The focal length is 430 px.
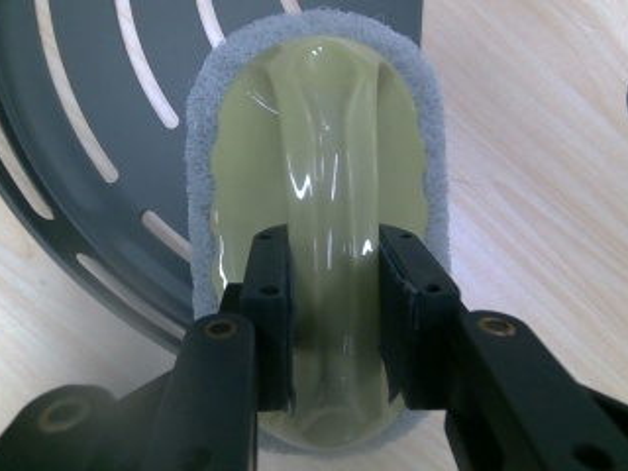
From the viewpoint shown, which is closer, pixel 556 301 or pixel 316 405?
pixel 316 405

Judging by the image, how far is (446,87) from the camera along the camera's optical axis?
210 millimetres

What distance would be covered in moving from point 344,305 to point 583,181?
18.0cm

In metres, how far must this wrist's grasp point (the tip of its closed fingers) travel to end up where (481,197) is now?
0.130

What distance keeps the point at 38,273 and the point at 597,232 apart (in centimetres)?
27.9

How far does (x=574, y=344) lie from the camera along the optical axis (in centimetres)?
21.5

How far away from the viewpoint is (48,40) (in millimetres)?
205

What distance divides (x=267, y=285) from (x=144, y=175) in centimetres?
15.6

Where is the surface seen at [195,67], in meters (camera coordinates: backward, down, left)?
(-0.208, -0.083, 0.059)

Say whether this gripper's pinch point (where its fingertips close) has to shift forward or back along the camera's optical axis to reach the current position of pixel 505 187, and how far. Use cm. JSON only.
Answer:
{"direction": "forward", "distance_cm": 10.0}

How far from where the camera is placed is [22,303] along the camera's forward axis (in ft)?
0.683

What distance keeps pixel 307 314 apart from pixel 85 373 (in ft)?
0.565

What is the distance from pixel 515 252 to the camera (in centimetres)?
21.4

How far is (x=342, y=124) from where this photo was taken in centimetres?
9.2

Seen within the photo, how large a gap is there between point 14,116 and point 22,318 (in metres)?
0.101

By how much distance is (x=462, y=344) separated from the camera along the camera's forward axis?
7.1 cm

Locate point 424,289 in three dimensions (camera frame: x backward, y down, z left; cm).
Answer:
(-7.7, 1.0, -2.0)

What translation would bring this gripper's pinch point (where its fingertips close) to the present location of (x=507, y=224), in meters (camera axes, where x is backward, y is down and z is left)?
(-0.101, -0.012, -0.091)

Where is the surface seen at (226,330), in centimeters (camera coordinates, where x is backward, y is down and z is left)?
(-7.2, 1.6, 1.5)

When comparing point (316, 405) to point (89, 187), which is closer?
point (316, 405)

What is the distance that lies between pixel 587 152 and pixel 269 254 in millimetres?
194

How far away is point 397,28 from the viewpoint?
0.208 m

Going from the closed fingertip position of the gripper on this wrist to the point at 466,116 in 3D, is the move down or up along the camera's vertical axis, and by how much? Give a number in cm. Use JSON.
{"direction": "up", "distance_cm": 6.4}

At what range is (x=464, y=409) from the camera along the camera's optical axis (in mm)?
72

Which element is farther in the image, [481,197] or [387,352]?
[481,197]
